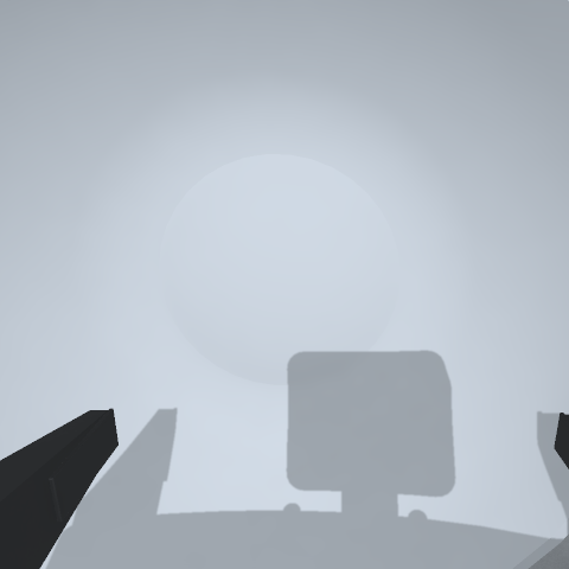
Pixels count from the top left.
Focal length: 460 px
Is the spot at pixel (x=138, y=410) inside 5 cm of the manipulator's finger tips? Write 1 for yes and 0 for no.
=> 0
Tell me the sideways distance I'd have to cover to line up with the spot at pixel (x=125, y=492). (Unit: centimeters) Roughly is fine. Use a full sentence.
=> Seen from the wrist camera, the spot at pixel (x=125, y=492) is offset from the fingertips by 6 cm left.
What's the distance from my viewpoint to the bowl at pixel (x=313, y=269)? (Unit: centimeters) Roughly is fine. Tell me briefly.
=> The bowl is at a depth of 14 cm.
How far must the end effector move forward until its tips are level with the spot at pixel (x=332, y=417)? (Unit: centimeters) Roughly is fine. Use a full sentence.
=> The approach-axis offset between the TCP and the spot at pixel (x=332, y=417) is 4 cm.
